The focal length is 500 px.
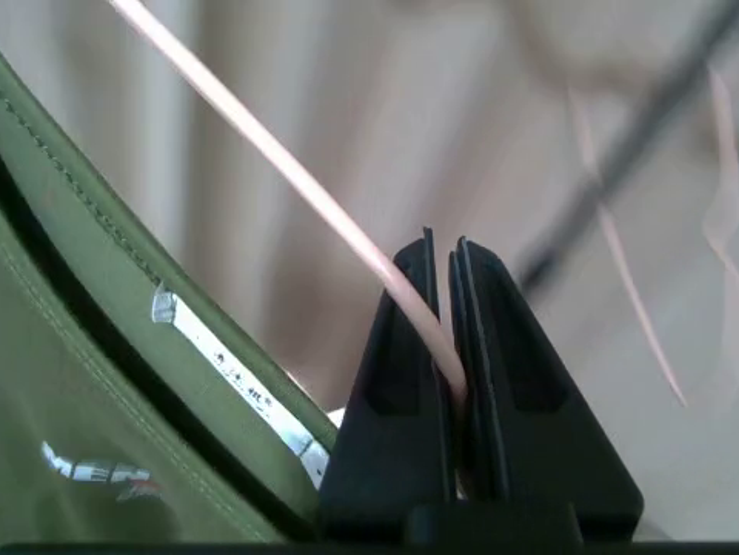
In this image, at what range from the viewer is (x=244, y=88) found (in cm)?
67.9

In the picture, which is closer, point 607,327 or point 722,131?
point 722,131

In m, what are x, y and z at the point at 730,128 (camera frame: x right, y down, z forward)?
(0.413, -0.170, 0.531)

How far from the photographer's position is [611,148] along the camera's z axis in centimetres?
58.6

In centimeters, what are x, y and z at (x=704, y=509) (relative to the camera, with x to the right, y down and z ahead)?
(74.2, 51.4, 103.0)

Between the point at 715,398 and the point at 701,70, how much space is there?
22.93 inches

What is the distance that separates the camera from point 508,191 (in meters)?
0.665

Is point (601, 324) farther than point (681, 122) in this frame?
Yes

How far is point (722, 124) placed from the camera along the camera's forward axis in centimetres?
52.9

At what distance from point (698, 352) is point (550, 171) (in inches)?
16.14

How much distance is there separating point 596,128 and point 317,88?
1.164 ft

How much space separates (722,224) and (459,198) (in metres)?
0.346

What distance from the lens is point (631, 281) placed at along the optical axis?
70.3cm

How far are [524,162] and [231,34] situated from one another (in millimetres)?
400

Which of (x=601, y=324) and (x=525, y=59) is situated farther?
(x=601, y=324)

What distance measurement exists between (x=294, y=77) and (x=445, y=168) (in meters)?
0.232

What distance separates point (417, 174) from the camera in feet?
2.289

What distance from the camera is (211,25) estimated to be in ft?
2.060

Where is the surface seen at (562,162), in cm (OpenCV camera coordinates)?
(24.6, -14.6, 61.3)

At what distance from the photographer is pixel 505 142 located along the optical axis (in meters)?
0.622

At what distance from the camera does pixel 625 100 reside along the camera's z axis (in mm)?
547
